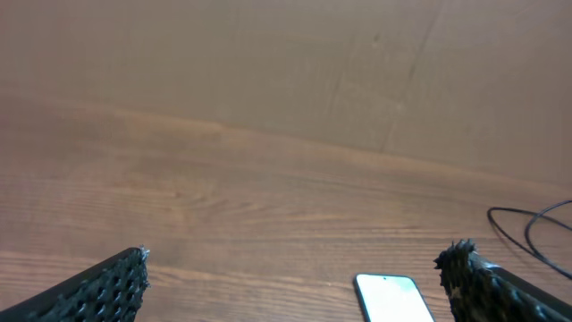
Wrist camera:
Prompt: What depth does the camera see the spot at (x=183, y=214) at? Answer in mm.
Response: 370 mm

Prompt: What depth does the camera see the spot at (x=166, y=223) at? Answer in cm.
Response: 35.0 cm

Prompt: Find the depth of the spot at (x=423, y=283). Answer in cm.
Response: 35.5 cm

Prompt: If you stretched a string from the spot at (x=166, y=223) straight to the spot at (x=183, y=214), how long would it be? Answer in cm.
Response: 2.5 cm

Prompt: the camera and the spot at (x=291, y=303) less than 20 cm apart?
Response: No

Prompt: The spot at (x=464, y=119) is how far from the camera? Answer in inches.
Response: 25.7 in

